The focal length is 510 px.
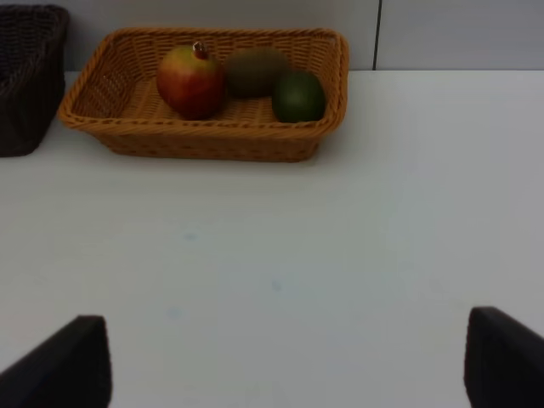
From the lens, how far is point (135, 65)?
658 millimetres

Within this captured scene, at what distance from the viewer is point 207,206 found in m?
0.52

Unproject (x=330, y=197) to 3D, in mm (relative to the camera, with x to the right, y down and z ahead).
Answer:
(62, -10, 522)

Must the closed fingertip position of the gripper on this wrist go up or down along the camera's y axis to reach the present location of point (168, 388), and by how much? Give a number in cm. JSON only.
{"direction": "down", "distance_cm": 10.6}

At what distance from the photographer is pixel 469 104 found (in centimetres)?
61.7

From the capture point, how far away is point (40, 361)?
9.4cm

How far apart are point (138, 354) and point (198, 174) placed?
21.4 cm

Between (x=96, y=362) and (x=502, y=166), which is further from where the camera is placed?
(x=502, y=166)

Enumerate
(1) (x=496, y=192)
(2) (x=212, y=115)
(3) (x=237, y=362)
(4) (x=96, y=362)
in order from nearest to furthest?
1. (4) (x=96, y=362)
2. (3) (x=237, y=362)
3. (1) (x=496, y=192)
4. (2) (x=212, y=115)

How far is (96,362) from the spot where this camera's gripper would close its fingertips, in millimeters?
43

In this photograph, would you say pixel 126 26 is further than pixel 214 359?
Yes

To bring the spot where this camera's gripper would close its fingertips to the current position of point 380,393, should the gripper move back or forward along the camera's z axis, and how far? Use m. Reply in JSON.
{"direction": "forward", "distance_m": 0.258}

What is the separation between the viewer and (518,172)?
53.0 cm

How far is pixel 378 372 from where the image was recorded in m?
0.39

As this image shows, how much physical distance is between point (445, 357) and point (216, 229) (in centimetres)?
23.3

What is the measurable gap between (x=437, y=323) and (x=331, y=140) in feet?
0.82

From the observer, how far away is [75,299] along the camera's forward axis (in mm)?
452

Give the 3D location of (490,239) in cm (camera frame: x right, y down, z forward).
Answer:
(20.1, 2.9, 47.2)

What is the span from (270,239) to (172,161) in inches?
6.48

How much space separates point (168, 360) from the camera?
1.330 ft

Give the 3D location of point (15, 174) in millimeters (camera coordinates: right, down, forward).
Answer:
(-282, -37, 575)

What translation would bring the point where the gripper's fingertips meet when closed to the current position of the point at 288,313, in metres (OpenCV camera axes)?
(0.011, 0.058, 0.309)

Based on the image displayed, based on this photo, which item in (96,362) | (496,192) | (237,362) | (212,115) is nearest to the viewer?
(96,362)

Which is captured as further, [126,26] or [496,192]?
[126,26]

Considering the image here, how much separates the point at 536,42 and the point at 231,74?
0.38 meters

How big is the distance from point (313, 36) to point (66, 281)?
0.40 metres

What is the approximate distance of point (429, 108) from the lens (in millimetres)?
615
